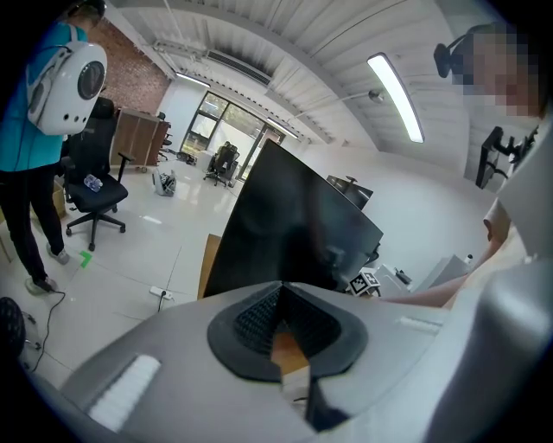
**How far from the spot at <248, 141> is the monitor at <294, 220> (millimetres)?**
approx. 5376 millimetres

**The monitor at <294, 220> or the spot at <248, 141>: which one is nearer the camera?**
the monitor at <294, 220>

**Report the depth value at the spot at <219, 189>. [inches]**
approx. 127.4 inches

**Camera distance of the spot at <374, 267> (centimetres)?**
approx. 173.1 centimetres

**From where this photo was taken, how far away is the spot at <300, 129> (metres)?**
approx. 4.120 metres

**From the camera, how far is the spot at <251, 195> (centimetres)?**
approx. 19.4 centimetres

